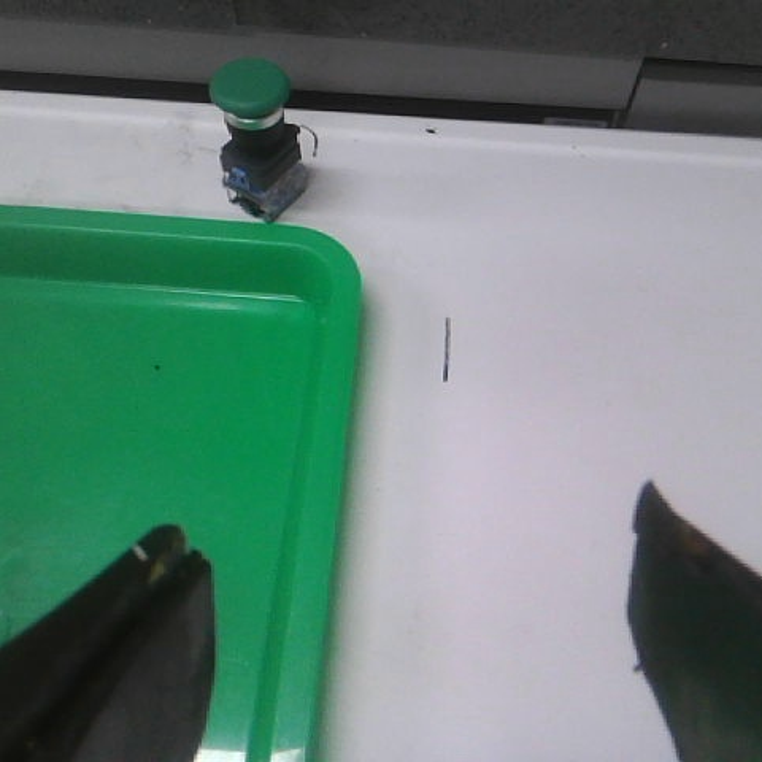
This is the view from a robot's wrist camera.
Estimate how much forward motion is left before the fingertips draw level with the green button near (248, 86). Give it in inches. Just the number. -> 11.5
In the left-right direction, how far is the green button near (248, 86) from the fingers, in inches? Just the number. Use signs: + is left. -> +3.0
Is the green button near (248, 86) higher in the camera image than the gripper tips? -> yes
